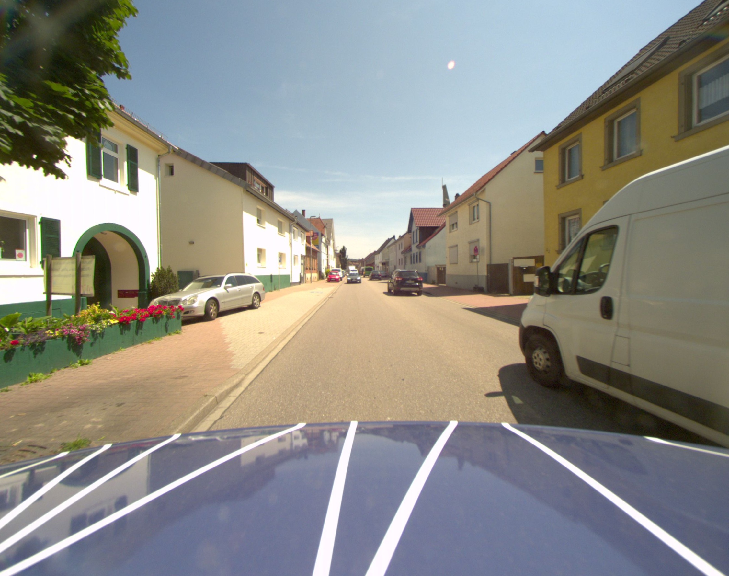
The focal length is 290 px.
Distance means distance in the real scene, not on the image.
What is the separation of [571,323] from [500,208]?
1746 cm

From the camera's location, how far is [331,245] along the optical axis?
6779 cm

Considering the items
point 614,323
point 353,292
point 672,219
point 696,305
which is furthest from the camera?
point 353,292

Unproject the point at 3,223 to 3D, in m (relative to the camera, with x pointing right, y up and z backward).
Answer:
(-11.56, 2.07, -8.93)

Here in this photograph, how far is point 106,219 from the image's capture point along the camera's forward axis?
34.6ft

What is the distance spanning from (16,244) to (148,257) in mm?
4042

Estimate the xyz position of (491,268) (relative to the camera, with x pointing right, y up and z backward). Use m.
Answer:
(7.76, 1.26, -18.40)

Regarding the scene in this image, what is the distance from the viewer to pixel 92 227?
393 inches

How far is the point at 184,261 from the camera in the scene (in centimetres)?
1715

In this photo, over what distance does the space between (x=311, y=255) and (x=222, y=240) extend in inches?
892

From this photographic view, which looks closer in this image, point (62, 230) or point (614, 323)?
point (614, 323)

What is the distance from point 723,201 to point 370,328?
7.07m

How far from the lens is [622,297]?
282cm

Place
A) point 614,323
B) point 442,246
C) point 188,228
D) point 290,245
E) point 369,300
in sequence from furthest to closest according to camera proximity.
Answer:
point 442,246
point 290,245
point 188,228
point 369,300
point 614,323

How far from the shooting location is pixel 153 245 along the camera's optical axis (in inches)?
516

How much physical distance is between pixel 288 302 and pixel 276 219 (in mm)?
9920

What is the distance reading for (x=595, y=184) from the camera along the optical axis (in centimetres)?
1028

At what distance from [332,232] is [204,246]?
56314 mm

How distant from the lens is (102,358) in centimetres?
493

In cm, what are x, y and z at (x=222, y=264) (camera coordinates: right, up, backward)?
(-834, 141, -1697)

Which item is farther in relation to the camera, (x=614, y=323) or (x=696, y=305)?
(x=614, y=323)

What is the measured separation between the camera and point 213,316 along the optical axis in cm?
897

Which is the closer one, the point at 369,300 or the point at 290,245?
the point at 369,300
